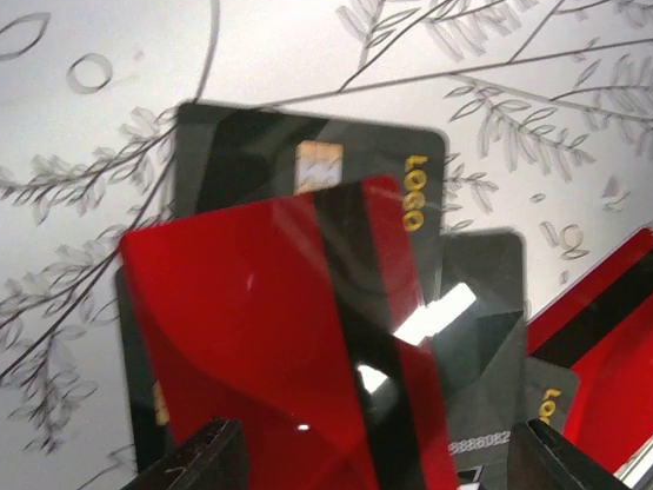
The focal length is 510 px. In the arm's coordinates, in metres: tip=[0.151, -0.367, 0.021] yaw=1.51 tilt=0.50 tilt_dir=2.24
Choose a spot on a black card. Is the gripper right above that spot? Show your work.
Black card: pixel (254, 153)
Spot straight below the gripper: (355, 420)
Offset right in the picture ≈ -0.018 m
Offset up in the picture ≈ 0.055 m
Picture right, in the arm's axes = (cos(yaw), sin(yaw)) = (cos(1.51), sin(1.51)) = (0.061, 0.998)
Picture up, in the arm's axes = (-sin(yaw), cos(yaw)) = (-0.998, 0.061)
Move = offset right × picture right + offset up × picture up = -0.018 × (0.061, 0.998) + 0.055 × (-0.998, 0.061) = (-0.056, -0.015) m
Goal = tip + move = (0.151, -0.367) + (-0.056, -0.015) = (0.095, -0.382) m
Length of the move = √((-0.056)² + (-0.015)²) = 0.058 m
Lined up (within 0.02 m)? 0.058 ≥ 0.02, so no
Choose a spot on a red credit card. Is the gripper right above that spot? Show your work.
Red credit card: pixel (611, 332)
Spot straight below the gripper: (355, 420)
Offset right in the picture ≈ 0.071 m
Offset up in the picture ≈ 0.010 m
Picture right, in the arm's axes = (cos(yaw), sin(yaw)) = (cos(1.51), sin(1.51)) = (0.061, 0.998)
Picture up, in the arm's axes = (-sin(yaw), cos(yaw)) = (-0.998, 0.061)
Move = offset right × picture right + offset up × picture up = 0.071 × (0.061, 0.998) + 0.010 × (-0.998, 0.061) = (-0.006, 0.071) m
Goal = tip + move = (0.151, -0.367) + (-0.006, 0.071) = (0.145, -0.296) m
Length of the move = √((-0.006)² + 0.071²) = 0.071 m
Lined up (within 0.02 m)? 0.071 ≥ 0.02, so no
